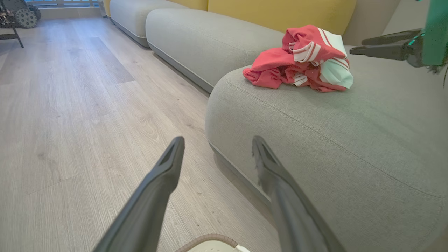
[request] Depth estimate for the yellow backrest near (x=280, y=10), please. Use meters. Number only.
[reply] 1.093
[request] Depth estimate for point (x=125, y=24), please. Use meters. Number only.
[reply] 1.725
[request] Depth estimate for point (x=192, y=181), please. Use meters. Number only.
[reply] 0.594
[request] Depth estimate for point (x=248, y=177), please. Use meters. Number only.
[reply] 0.479
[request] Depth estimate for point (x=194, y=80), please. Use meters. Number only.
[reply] 1.080
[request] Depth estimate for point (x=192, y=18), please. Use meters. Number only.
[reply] 1.100
